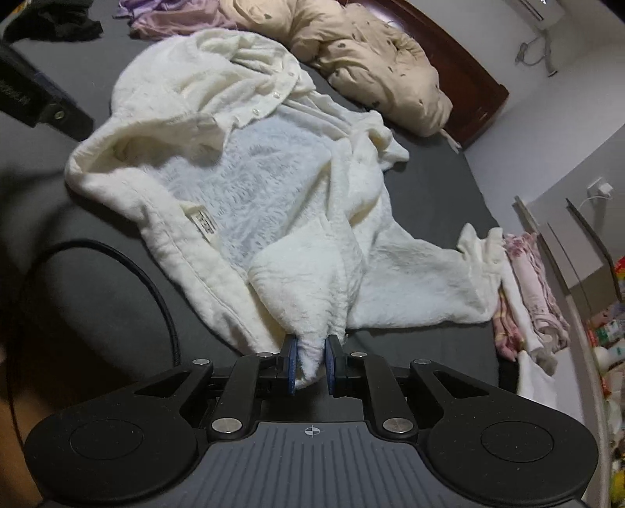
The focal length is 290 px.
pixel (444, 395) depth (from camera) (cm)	7
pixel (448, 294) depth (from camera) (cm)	38
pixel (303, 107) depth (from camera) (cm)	45
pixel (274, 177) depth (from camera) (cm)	29
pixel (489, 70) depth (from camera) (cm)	139
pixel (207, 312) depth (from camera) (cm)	18
